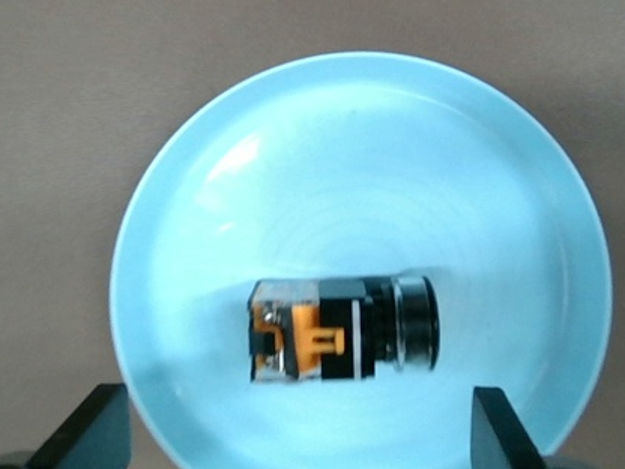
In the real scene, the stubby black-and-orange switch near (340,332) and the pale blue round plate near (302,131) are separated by 7.5cm, point to point.
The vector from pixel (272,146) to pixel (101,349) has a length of 10.9cm.
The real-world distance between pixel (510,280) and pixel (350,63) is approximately 10.3cm.
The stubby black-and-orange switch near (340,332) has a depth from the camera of 19.9cm.
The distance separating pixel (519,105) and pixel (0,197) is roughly 20.8cm.
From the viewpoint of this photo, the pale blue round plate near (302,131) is 21.7cm away.
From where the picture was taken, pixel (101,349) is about 24.3cm away.
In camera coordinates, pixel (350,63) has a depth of 20.5cm.
